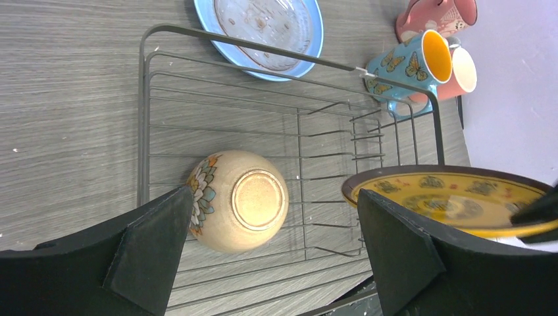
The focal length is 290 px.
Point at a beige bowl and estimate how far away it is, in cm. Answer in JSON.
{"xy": [237, 184], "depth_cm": 26.4}
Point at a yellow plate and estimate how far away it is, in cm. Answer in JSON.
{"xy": [468, 197], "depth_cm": 22.1}
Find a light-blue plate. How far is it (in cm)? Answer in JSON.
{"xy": [278, 23], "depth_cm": 41.7}
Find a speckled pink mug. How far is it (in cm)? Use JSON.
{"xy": [444, 16], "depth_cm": 50.3}
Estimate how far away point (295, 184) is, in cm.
40.4
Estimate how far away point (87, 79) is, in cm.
28.4
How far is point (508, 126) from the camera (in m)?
0.651
